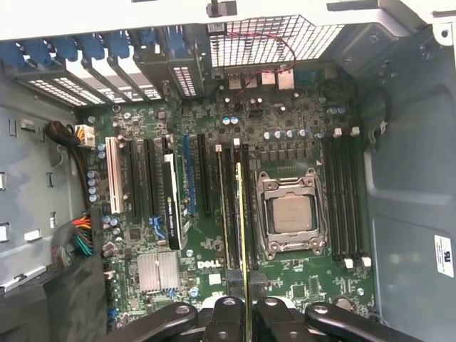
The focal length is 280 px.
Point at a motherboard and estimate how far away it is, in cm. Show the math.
Location: (211, 187)
Edges: (104, 216), (364, 194)
Span in the image = √((364 − 104)² + (216 − 194)²) = 261 px
Actual span ≈ 30.1 cm
Distance from the camera = focal length × actual span / span in the image = 280 × 30.1 / 261 = 32.3 cm
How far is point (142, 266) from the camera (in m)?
0.32
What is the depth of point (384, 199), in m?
0.30
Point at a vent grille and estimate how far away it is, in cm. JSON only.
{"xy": [309, 39], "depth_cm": 24.5}
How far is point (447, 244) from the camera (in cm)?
21.5
